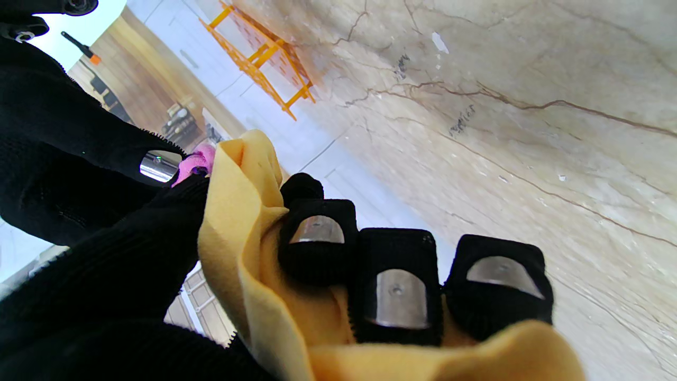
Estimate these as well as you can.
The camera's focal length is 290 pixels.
[request] quick check: the surface at x=104, y=87 or the yellow cloth @ x=248, y=254 closer to cam?
[reply] The yellow cloth @ x=248, y=254.
[request] camera to the surface at x=261, y=24 distance pls
[reply] About 394 mm.
[request] closer to camera: the surface at x=611, y=253 or the surface at x=222, y=104?
[reply] The surface at x=611, y=253.
[request] From where this photo was taken, how far away is the surface at x=349, y=37?
[reply] About 222 mm.
[request] Depth estimate for the surface at x=350, y=145, please.
[reply] About 529 mm.
[request] Please tell me the depth of the surface at x=292, y=298 as seen from the camera.
[reply] About 68 mm.
